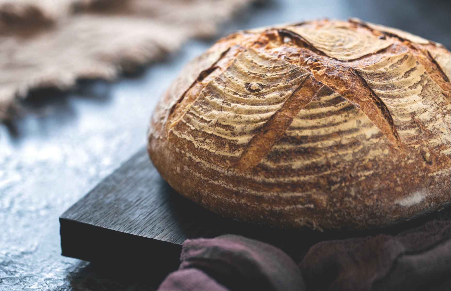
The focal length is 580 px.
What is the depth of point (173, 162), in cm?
45.0
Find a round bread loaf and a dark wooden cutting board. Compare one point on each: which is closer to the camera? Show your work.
Round bread loaf: at (310, 127), depth ≈ 40.2 cm
Dark wooden cutting board: at (165, 222), depth ≈ 44.5 cm
Comparison: 40.2 < 44.5
Closer: round bread loaf
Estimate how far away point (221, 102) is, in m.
0.43
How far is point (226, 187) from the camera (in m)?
0.42
